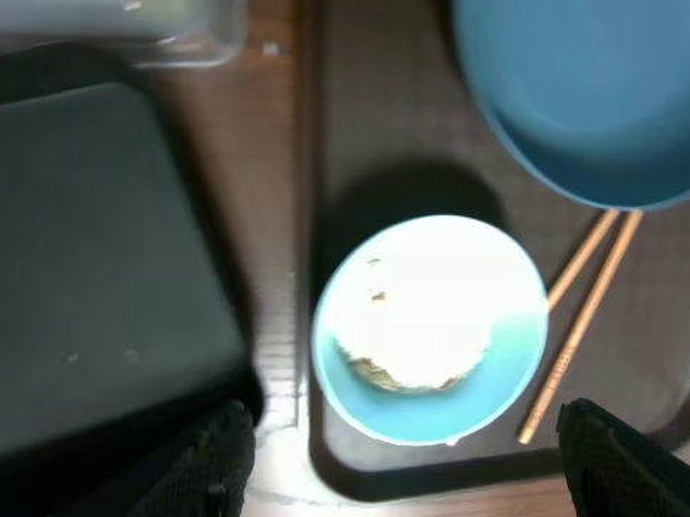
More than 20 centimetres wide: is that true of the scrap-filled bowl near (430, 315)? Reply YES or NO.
NO
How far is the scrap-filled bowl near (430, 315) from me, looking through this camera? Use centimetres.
26.4 centimetres
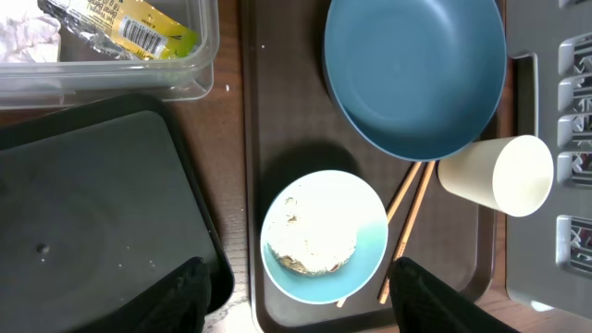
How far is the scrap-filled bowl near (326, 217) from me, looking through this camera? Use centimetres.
29.8 centimetres
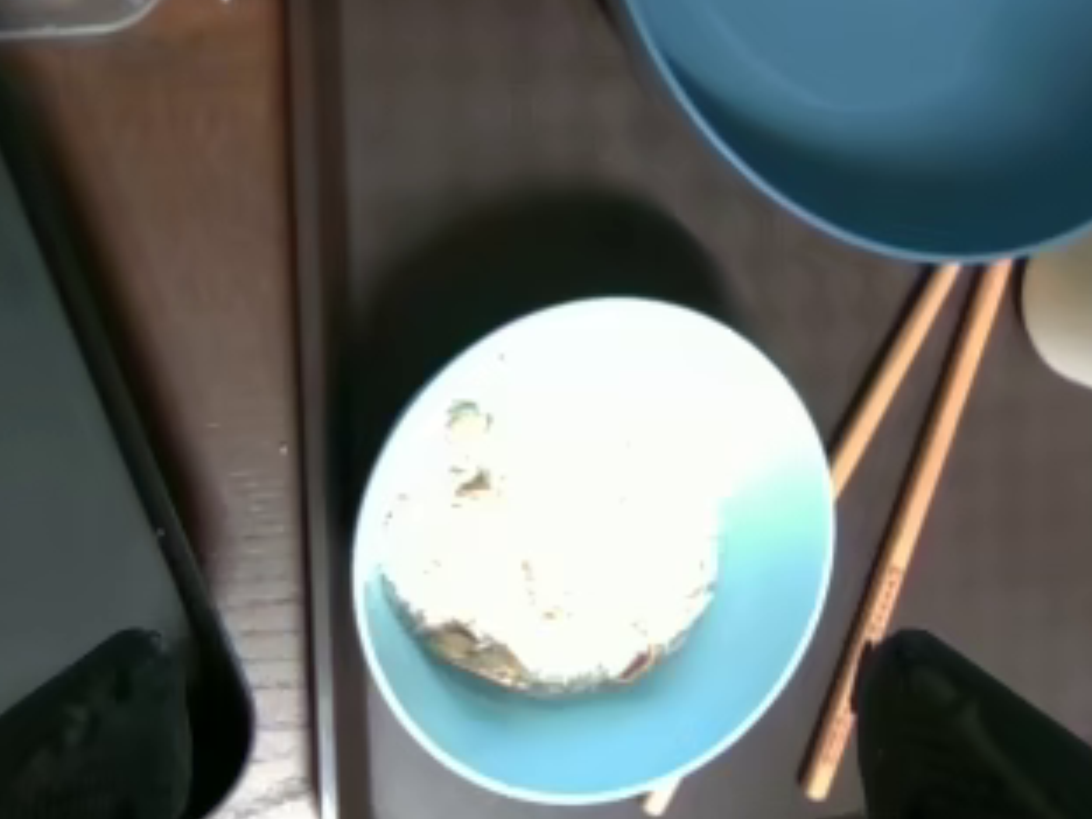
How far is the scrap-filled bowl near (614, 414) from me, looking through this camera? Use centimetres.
29.8 centimetres
